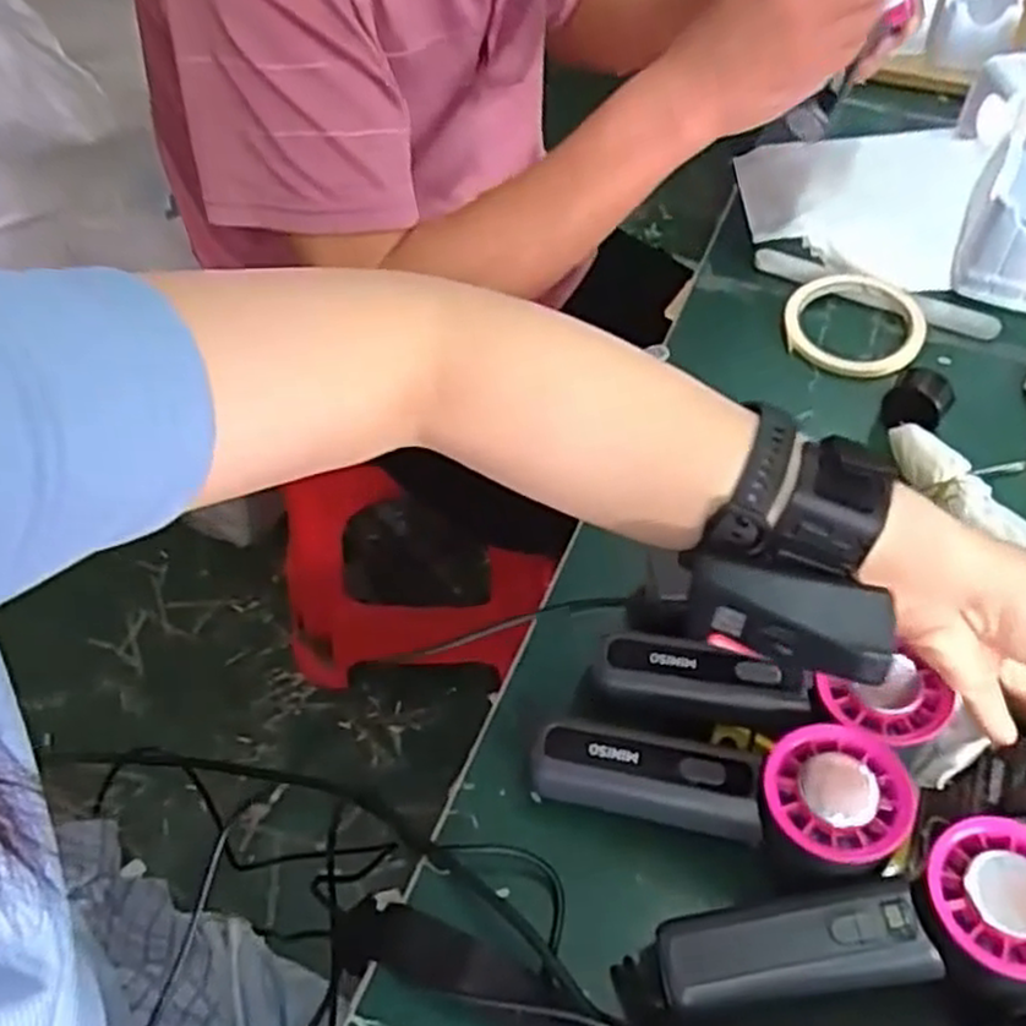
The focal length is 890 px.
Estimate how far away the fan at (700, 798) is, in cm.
38.0
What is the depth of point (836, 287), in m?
0.62
